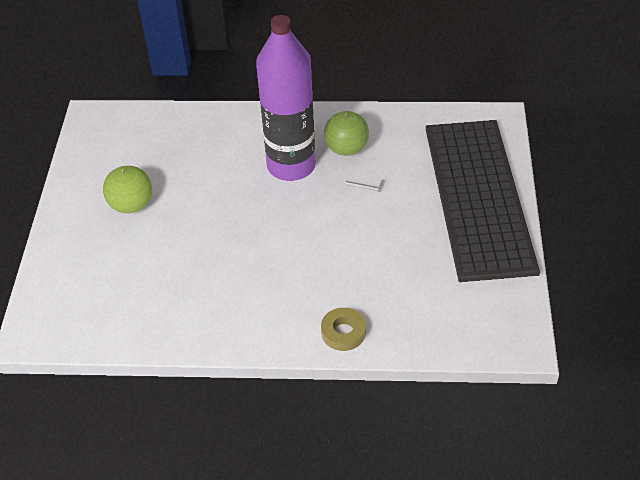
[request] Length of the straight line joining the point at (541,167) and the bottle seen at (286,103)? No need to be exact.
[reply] 1.4 metres
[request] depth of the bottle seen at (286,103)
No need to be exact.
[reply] 1.6 metres
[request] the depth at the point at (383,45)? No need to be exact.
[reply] 3.2 metres
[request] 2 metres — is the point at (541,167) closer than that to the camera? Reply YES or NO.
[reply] NO
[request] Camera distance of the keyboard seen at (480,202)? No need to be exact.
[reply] 1.7 metres
